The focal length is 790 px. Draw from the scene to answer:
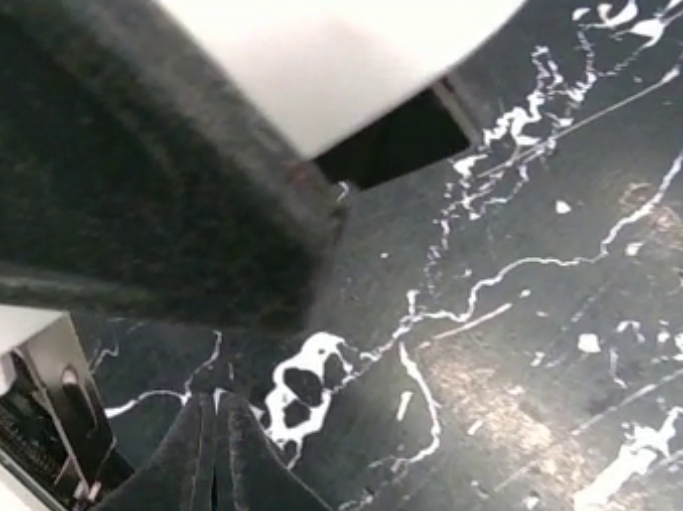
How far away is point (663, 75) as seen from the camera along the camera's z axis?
30.3cm

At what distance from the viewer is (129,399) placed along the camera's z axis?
0.943 ft

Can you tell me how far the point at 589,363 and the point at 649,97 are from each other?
0.10 metres

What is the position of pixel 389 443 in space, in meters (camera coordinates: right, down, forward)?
(0.016, 0.065, 0.275)

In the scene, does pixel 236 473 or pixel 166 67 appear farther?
pixel 236 473

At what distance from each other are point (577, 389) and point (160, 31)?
249 mm

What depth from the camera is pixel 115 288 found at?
0.199 ft

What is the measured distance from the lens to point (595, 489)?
26.5 centimetres

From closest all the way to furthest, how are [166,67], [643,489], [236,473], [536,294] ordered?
[166,67], [236,473], [643,489], [536,294]

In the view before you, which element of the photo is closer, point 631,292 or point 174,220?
point 174,220

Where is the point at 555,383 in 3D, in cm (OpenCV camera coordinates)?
(7.1, 4.3, 27.6)

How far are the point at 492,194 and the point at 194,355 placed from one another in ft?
0.40

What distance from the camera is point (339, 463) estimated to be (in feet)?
0.90

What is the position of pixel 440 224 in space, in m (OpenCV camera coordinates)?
(0.035, -0.011, 0.295)

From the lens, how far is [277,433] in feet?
0.92

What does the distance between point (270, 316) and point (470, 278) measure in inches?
9.10

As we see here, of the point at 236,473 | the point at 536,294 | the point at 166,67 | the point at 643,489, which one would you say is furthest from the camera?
the point at 536,294

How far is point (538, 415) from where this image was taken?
27.3cm

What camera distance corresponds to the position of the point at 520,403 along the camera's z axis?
27.5 cm

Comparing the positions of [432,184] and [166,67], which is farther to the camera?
[432,184]

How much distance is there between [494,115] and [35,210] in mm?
265

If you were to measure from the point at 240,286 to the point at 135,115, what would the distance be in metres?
0.02

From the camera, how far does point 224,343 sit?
290 millimetres
